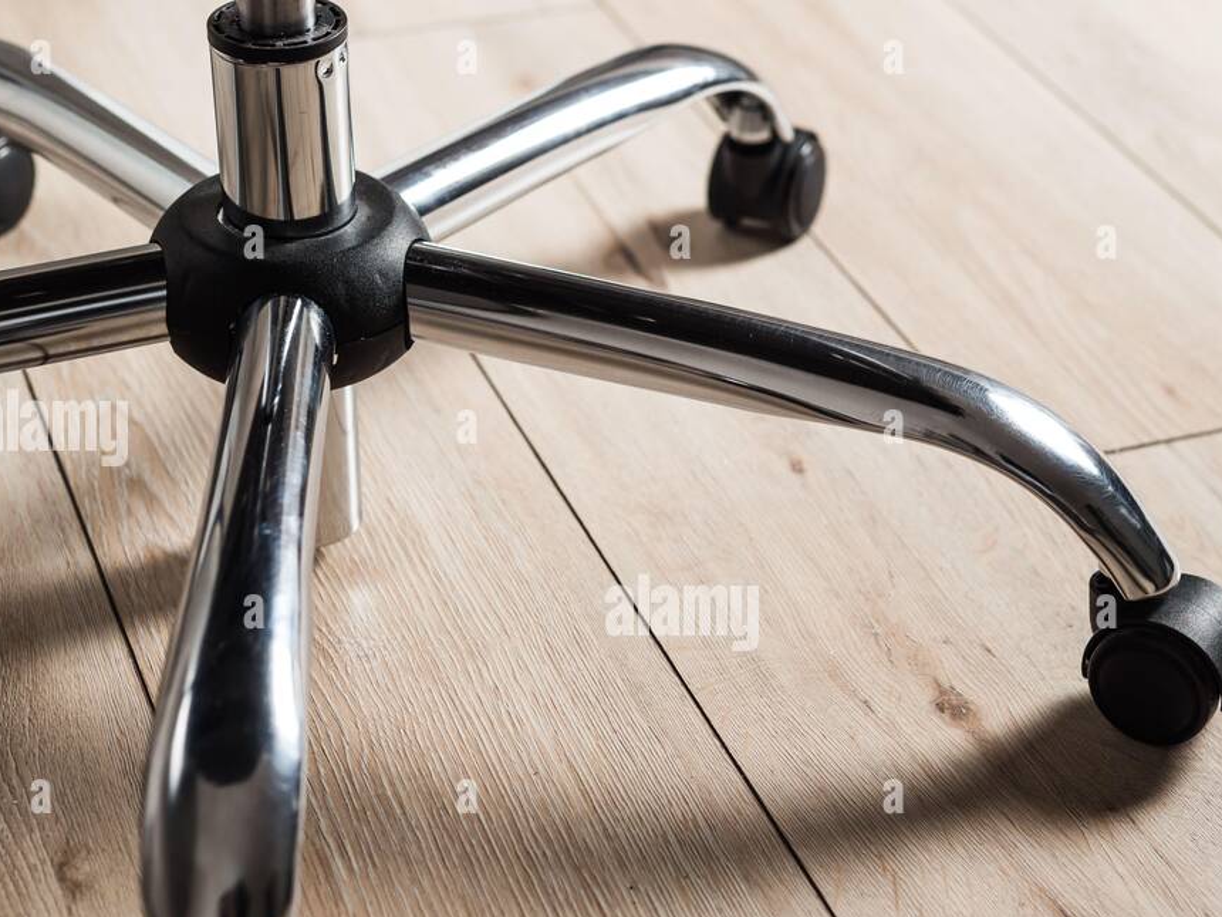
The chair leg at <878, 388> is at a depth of eighty-five centimetres.
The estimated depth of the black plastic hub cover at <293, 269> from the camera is eighty-five centimetres.
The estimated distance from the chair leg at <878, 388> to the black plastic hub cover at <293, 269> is nineteen centimetres.
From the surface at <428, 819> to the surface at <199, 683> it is sixteen centimetres.
